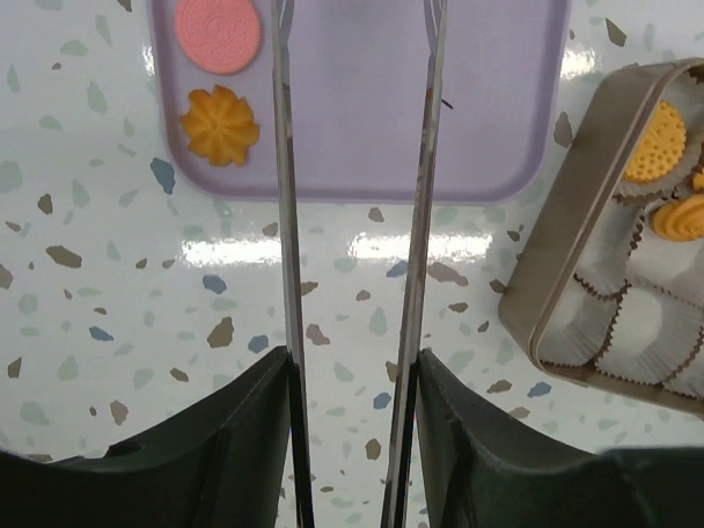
the pink round cookie horizontal side vs hand: left
the orange swirl at column 690, row 219 horizontal side vs hand: right
